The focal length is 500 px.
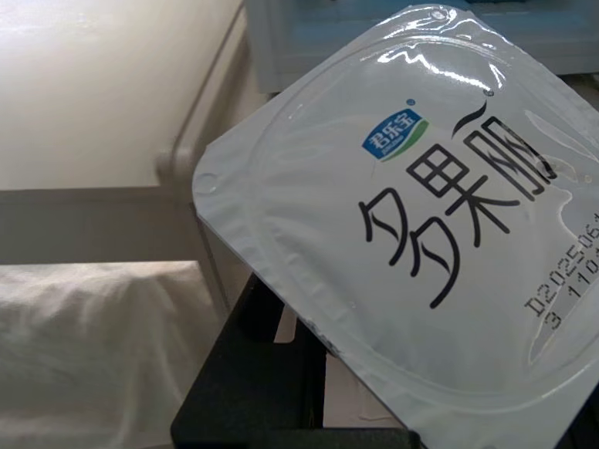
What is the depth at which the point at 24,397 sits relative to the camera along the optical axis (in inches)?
33.51

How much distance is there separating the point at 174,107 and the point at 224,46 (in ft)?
0.314

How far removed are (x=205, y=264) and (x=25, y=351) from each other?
0.452 metres

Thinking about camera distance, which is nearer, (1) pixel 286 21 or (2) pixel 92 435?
(1) pixel 286 21

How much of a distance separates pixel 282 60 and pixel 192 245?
19.5 centimetres

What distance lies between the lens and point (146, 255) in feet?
1.678

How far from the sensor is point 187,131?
1.483ft

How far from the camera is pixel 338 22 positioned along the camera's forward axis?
52.3 cm

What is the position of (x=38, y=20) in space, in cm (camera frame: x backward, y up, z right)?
(-74.2, 28.0, -35.3)

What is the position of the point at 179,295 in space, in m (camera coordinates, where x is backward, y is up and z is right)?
(-0.752, -0.101, -0.167)

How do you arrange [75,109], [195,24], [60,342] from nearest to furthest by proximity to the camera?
1. [75,109]
2. [195,24]
3. [60,342]

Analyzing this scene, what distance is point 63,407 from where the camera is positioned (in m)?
0.842

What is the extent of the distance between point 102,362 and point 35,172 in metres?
0.417

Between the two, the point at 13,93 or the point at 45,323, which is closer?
the point at 13,93

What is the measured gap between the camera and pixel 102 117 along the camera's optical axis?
20.84 inches

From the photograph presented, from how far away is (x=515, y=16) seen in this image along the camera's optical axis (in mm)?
505

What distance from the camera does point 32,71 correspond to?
621 millimetres

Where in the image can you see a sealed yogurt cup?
(440, 231)
